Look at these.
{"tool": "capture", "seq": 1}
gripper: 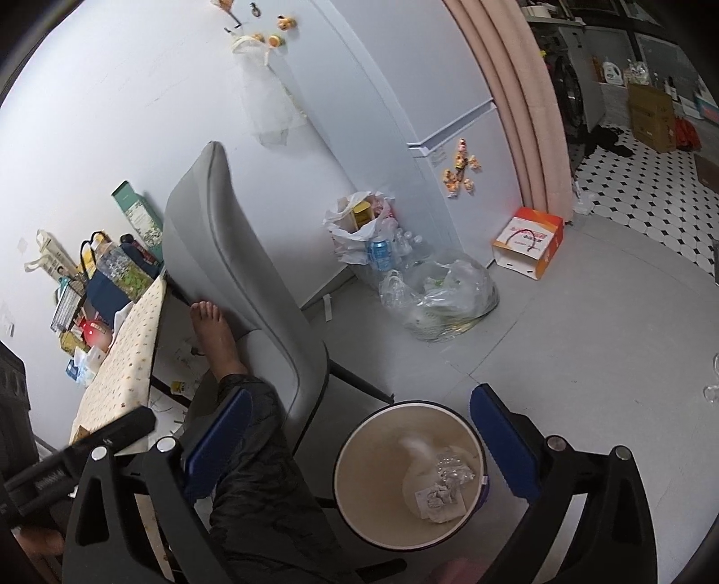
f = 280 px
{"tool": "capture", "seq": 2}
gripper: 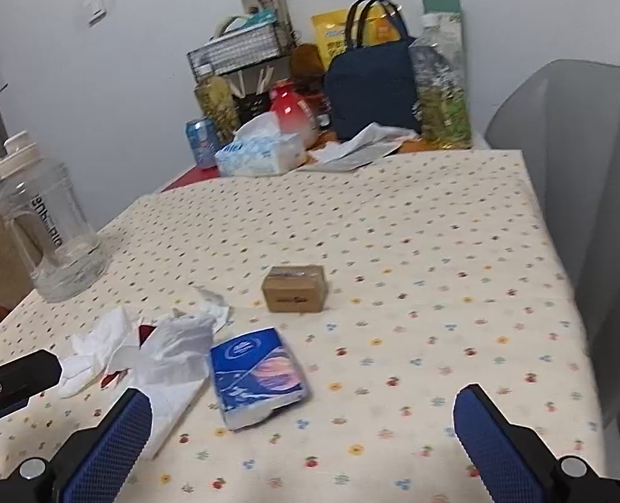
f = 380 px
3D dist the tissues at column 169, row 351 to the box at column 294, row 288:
11.0 centimetres
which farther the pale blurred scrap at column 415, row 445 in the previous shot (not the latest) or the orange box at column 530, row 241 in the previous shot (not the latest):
the orange box
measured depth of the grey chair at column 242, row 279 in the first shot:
40.2 centimetres
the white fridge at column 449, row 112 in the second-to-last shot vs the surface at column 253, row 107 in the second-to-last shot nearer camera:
the white fridge at column 449, row 112 in the second-to-last shot
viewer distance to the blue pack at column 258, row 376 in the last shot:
22.7 centimetres
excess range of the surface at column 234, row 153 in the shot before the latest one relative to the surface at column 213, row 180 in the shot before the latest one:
50.8 centimetres
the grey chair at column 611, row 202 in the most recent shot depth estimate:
45.9 centimetres
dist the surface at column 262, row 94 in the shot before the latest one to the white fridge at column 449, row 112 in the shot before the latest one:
70.0 centimetres
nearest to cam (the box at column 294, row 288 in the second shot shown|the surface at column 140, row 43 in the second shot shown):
the box at column 294, row 288 in the second shot shown
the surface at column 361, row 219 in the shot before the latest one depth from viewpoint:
106.5 centimetres
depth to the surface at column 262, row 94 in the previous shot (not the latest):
77.6 centimetres
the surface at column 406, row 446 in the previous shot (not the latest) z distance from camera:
51.3 centimetres
